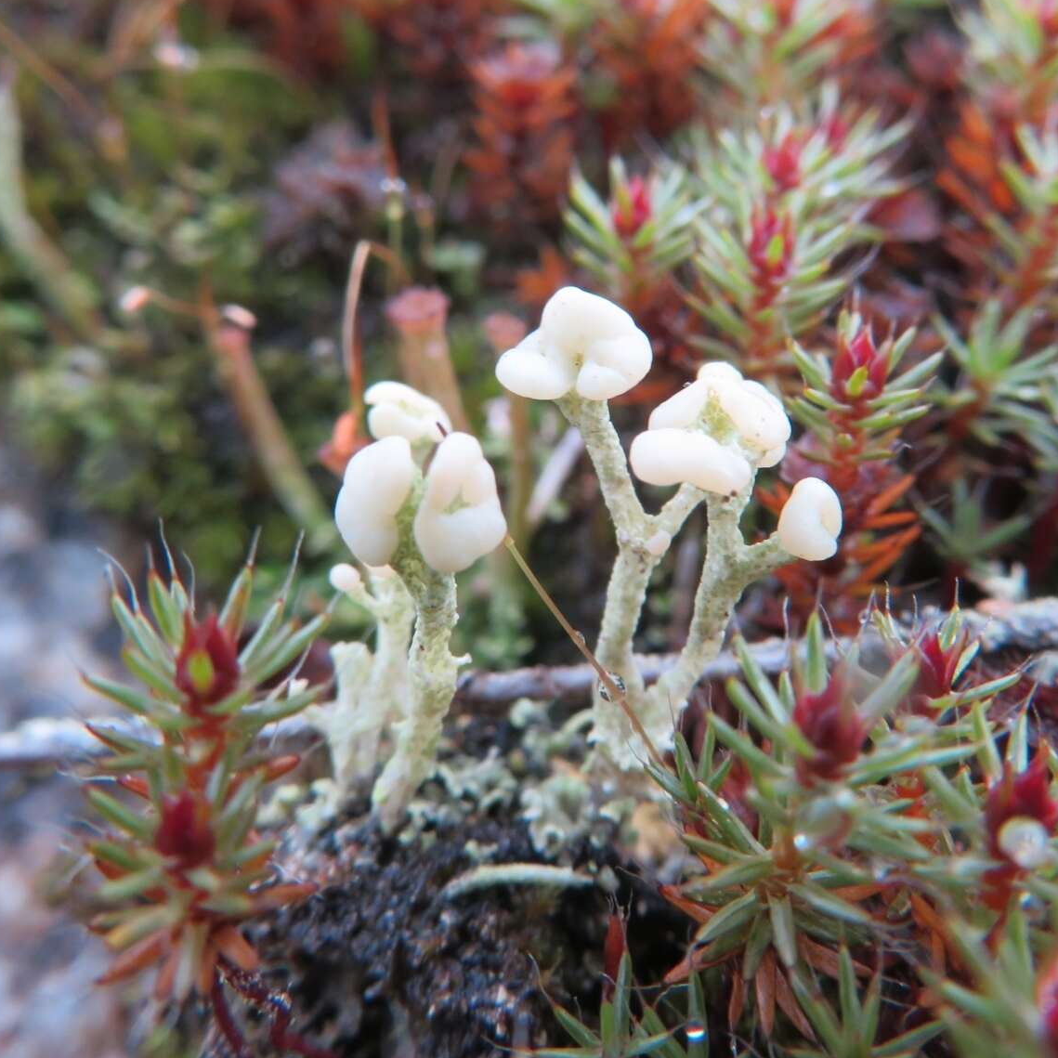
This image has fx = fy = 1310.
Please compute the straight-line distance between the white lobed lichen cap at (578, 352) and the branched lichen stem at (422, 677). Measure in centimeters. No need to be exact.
1 centimeter
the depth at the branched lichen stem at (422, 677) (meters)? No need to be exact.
0.04 meters
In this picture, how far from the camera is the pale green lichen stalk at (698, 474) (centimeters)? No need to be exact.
4 centimeters
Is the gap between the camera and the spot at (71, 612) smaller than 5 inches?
Yep
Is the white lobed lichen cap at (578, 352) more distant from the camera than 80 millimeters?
Nope
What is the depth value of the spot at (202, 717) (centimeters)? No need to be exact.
4 centimeters
